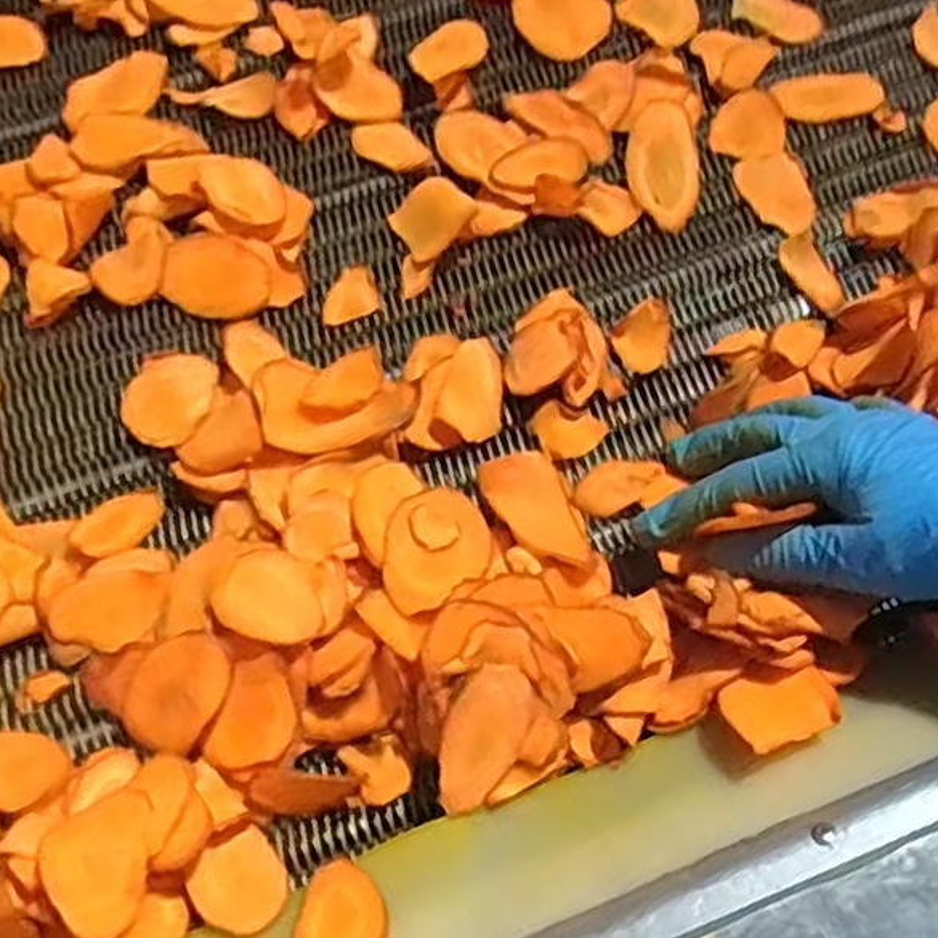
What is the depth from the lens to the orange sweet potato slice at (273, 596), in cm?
39.3
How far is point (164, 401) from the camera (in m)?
0.457
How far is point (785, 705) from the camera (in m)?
0.369
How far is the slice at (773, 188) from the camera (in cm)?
51.6
